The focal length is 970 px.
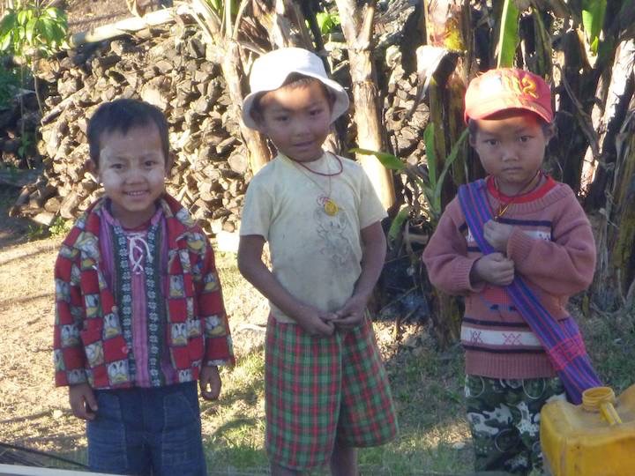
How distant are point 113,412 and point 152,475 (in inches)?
10.1

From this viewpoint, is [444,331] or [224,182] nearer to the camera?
[444,331]

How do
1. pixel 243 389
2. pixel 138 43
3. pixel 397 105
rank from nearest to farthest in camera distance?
pixel 243 389
pixel 397 105
pixel 138 43

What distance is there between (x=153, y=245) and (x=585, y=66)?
256cm

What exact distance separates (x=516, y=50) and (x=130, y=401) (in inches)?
96.3

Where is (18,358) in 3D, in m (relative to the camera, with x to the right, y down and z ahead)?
(-1.73, 0.70, 5.60)

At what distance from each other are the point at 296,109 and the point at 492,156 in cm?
58

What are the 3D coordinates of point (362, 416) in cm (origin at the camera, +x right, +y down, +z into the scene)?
(14, 54, 294)

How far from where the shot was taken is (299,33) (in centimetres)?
447

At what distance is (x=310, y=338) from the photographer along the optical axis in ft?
9.30

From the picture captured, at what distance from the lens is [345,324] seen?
2811 mm

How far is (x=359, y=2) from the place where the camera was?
466cm

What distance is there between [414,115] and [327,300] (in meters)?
3.67

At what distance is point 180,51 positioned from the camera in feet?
24.5

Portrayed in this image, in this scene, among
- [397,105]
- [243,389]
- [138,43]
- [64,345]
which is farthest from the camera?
[138,43]

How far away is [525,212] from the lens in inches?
105

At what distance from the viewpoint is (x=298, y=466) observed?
2850 millimetres

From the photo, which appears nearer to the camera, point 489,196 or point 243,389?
point 489,196

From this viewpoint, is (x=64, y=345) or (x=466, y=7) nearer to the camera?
(x=64, y=345)

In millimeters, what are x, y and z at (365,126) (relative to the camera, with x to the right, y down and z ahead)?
(227, -527, 4574)

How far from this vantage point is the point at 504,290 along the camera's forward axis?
2656mm

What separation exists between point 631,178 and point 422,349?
1.28m

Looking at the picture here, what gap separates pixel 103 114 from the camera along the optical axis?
2.65m
